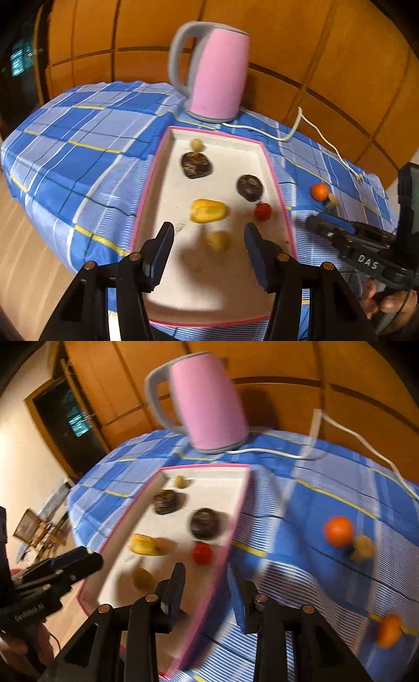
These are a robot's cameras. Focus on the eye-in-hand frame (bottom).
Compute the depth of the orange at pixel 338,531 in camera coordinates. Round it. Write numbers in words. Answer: fourteen centimetres
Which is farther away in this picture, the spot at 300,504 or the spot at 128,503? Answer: the spot at 128,503
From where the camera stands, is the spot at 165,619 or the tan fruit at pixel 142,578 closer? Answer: the spot at 165,619
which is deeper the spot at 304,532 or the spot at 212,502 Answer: the spot at 212,502
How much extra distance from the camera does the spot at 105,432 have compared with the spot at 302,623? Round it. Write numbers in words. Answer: one hundred one centimetres
